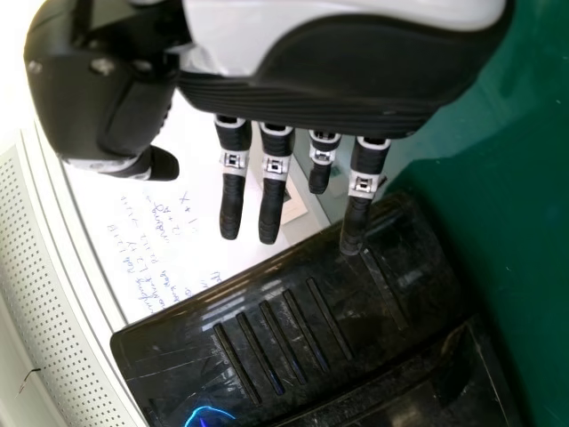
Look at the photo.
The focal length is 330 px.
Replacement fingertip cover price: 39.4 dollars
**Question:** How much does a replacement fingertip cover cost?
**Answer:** A replacement fingertip cover costs 39.4 dollars.

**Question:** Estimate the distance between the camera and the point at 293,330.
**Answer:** 21.2 cm.

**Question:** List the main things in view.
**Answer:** Robotic hand, black ridged object, white surface with handwriting, perforated panel, green surface

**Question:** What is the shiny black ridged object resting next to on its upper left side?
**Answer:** It is next to a white surface with handwriting on it.

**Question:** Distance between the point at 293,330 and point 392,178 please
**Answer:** 15.6 cm.

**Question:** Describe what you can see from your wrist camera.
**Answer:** My black and white robotic hand reaches in from the top, with its fingers pointing down towards a shiny black object with raised ridges. Behind it is a white surface with blue handwriting, with a perforated pale panel along the left. A green surface fills the right side.

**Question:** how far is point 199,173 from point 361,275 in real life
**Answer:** 56.2 cm.

